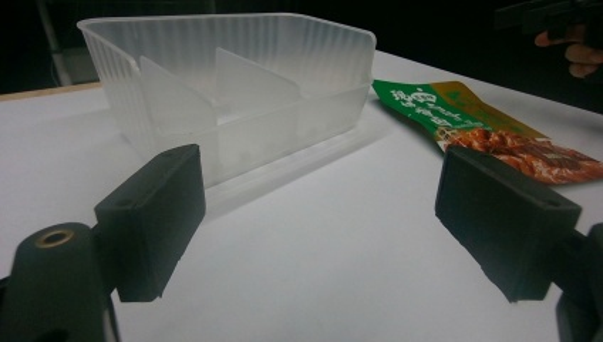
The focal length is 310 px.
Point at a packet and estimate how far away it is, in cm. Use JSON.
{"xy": [464, 123], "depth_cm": 35.2}
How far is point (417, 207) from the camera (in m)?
0.237
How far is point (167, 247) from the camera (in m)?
0.077
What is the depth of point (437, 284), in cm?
17.8
